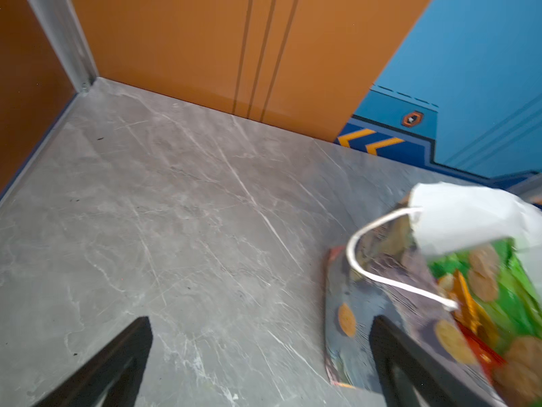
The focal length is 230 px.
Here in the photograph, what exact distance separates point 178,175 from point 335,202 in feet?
1.11

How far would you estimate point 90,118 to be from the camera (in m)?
0.45

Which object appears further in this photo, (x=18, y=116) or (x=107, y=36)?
(x=107, y=36)

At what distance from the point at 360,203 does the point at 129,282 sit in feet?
1.58

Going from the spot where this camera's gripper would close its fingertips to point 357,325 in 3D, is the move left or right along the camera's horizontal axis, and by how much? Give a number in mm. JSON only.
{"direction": "right", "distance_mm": 109}

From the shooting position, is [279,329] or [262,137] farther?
[262,137]

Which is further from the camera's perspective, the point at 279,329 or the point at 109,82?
the point at 109,82

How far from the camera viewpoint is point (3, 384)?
0.877ft

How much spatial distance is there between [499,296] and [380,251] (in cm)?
17.2

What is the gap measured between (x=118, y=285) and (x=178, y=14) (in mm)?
445

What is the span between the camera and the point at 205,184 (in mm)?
452

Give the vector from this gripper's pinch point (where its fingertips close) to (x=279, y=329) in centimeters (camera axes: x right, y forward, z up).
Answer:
(1.8, 28.3, -14.3)

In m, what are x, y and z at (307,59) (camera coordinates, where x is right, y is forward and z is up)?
(0.071, 0.452, 0.268)

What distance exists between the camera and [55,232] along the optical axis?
0.35 meters

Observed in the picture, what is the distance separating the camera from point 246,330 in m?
0.36

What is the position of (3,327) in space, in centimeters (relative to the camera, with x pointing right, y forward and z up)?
(-35.1, 28.7, -15.2)

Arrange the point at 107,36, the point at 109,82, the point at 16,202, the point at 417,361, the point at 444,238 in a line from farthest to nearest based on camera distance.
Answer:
the point at 109,82, the point at 107,36, the point at 16,202, the point at 444,238, the point at 417,361

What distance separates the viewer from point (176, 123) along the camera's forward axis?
0.49 m

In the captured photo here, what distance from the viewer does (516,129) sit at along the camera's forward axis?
21.59 inches

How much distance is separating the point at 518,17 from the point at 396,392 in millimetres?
568

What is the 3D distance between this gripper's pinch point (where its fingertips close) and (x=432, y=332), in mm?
174

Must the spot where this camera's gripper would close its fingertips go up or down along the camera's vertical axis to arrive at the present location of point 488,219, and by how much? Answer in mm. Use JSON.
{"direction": "up", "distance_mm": 33}

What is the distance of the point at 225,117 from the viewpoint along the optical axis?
0.54m

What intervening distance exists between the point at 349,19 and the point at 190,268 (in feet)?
1.58

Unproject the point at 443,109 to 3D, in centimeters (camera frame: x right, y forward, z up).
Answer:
(38.4, 52.1, 19.7)

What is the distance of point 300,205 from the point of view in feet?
1.61

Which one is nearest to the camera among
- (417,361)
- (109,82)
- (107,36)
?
(417,361)
